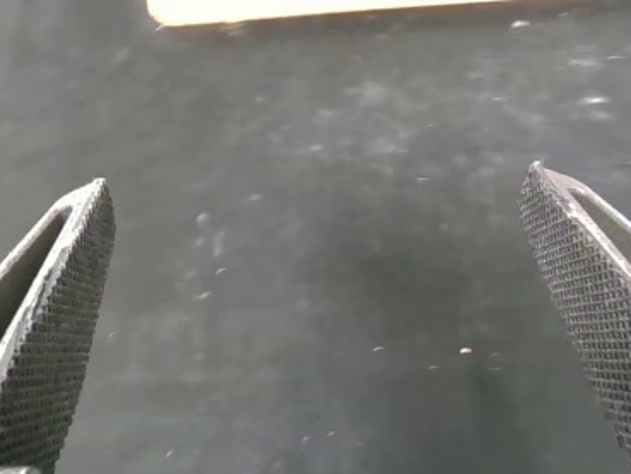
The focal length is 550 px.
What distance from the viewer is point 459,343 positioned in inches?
14.63

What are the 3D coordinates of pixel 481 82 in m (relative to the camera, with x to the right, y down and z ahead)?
(0.132, -0.124, 0.450)

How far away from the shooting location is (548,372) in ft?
1.204

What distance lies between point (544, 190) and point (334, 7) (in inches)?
15.59

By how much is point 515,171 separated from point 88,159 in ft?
1.067

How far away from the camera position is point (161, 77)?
44.6 cm

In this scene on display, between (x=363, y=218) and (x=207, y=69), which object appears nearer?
(x=363, y=218)

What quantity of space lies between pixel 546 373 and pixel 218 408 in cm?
21.0

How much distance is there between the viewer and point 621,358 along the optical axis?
0.097 m

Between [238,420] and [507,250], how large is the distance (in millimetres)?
215

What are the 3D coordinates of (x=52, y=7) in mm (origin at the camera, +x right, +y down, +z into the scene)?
(-238, -207, 472)

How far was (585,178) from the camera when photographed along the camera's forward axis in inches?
16.53

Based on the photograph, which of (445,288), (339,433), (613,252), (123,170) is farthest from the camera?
(123,170)

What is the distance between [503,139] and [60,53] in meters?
0.372

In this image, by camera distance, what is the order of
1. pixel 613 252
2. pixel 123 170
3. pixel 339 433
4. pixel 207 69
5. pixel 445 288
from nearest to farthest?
pixel 613 252
pixel 339 433
pixel 445 288
pixel 123 170
pixel 207 69

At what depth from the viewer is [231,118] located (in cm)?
43.3

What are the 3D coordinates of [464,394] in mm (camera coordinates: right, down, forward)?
(93, 99, 360)

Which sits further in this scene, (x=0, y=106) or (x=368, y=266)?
(x=0, y=106)

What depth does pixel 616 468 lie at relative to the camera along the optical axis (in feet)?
1.145

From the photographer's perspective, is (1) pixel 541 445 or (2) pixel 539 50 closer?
(1) pixel 541 445

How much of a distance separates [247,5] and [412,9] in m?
0.144

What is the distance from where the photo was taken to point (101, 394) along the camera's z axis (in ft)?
1.158

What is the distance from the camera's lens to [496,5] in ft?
1.571
